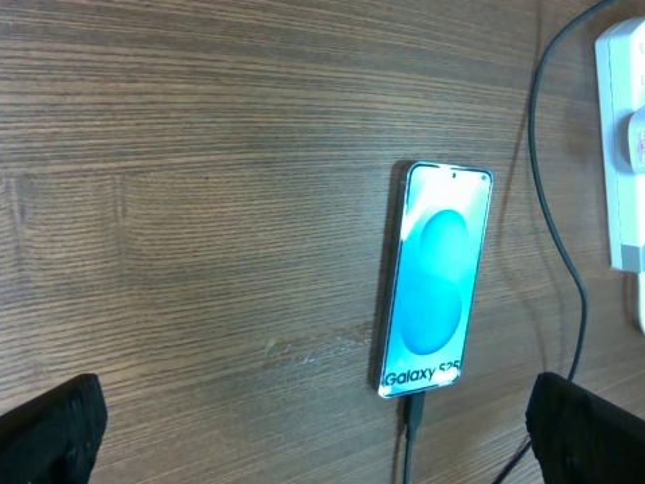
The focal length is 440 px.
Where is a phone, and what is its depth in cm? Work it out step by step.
Pixel: (442, 217)
Edge pixels: (415, 391), (450, 165)
Size in the image = sqrt((450 - 415)^2 + (391 - 165)^2) = 229 px
True size: about 14.5 cm
Distance from the camera = focal length * true size / size in the image = 440 * 14.5 / 229 = 27.9 cm
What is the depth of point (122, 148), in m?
0.179
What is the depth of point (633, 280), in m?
0.421
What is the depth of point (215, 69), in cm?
19.1
